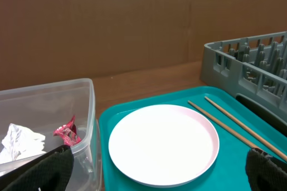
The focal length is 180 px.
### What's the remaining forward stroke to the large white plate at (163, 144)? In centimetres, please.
roughly 17.3 cm

